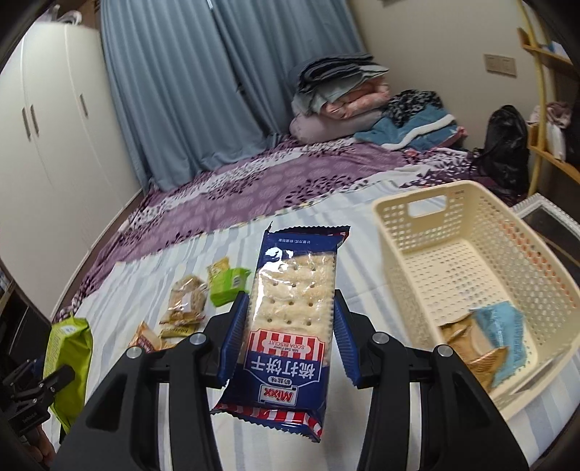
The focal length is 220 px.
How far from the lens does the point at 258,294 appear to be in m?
0.111

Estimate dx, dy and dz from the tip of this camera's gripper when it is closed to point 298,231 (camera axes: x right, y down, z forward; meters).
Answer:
(0.005, -0.041, 0.003)

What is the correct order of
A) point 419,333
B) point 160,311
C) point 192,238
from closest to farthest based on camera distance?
point 419,333, point 160,311, point 192,238

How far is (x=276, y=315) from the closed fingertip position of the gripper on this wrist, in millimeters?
27

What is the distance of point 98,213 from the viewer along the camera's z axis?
0.880 meters

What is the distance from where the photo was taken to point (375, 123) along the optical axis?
3.769 ft

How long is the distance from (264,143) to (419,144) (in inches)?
38.69

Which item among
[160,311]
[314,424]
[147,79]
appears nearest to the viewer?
[314,424]

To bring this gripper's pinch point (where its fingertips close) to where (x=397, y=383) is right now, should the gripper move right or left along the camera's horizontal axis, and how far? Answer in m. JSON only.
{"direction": "right", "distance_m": 0.032}

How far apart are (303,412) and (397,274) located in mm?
202

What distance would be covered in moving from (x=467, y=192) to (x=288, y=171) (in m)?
0.857

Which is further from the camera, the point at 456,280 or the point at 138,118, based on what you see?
the point at 138,118

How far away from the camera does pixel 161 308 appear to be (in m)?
0.395

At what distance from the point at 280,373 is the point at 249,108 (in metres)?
1.541

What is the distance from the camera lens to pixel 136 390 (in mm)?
44

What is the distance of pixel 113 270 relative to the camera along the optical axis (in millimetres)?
710

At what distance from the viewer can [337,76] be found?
970 mm

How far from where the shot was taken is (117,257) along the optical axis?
83.1cm

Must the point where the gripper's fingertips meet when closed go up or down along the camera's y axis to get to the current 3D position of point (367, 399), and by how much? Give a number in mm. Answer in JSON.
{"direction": "down", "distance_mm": 133}

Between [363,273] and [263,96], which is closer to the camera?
[363,273]

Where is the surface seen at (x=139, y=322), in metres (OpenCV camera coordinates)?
(-0.319, 0.178, 0.373)

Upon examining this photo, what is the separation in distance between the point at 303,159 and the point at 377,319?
1013 millimetres

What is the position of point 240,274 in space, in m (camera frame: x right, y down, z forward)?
(-0.085, 0.062, 0.382)

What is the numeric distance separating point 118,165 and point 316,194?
131.0 centimetres

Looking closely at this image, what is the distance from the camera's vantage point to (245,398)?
7.8 centimetres

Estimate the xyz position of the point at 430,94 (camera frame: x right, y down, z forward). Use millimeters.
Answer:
(788, -811, 864)
